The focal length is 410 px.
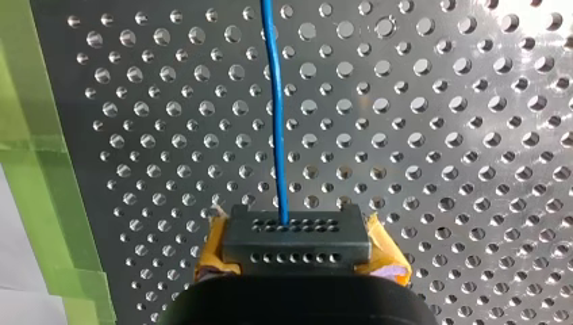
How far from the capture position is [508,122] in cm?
22.2

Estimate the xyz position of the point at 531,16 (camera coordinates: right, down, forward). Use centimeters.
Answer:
(11.9, -7.7, 19.9)

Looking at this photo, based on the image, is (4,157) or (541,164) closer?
(541,164)

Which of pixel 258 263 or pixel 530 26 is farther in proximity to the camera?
pixel 530 26

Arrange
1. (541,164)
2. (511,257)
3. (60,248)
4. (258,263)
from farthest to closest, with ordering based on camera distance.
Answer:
(60,248)
(511,257)
(541,164)
(258,263)

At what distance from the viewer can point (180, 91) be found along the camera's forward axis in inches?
9.31

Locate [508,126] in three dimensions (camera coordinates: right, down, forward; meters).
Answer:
(0.120, -0.026, 0.222)

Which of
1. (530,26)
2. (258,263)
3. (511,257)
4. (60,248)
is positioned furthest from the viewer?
(60,248)

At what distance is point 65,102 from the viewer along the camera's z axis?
24.8cm

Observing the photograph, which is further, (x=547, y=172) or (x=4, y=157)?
(x=4, y=157)

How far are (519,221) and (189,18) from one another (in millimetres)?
222

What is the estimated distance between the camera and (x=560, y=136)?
0.220m

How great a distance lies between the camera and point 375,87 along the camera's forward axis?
0.727ft

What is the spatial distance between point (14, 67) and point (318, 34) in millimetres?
182

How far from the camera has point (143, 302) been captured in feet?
1.005

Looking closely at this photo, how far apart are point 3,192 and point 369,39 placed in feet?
0.862

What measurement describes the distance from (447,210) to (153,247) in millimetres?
196

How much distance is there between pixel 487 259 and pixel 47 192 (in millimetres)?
291

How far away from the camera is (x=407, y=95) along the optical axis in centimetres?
22.1

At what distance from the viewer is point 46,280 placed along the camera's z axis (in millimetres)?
310

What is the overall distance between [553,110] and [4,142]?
12.93 inches

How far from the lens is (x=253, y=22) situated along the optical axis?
21.6 centimetres

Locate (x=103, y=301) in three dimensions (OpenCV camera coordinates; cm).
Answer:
(-14.1, 9.7, 31.1)
